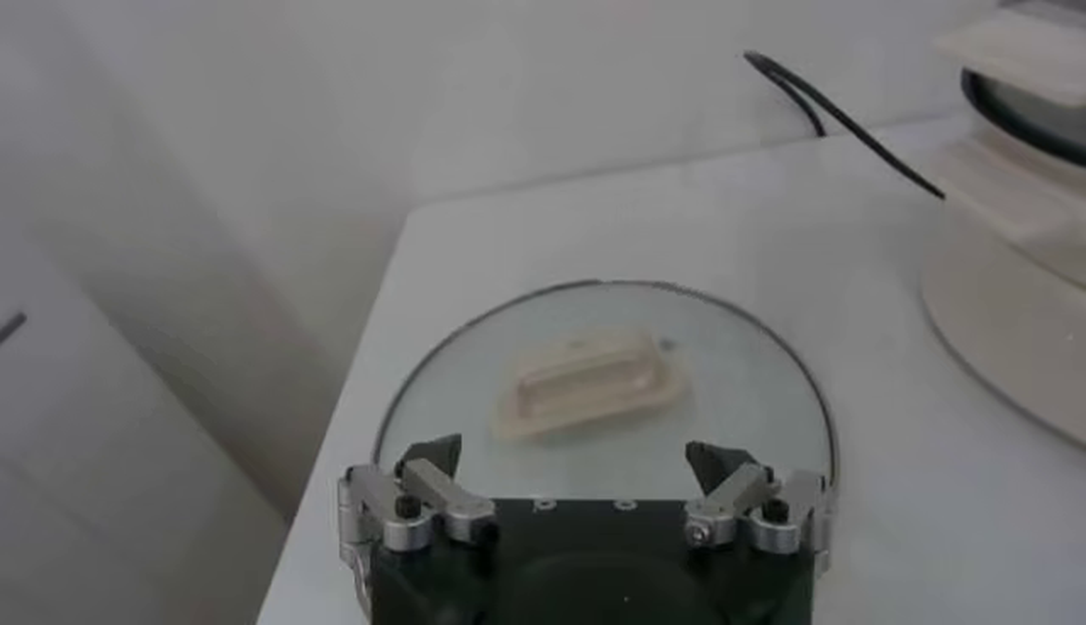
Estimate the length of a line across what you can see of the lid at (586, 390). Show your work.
Physical span ≈ 28.1 cm
Edges: (399, 390), (818, 390)
Apparent span = 818 - 399 = 419 px
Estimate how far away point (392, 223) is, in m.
0.638
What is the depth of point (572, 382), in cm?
31.7
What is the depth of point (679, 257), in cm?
47.3
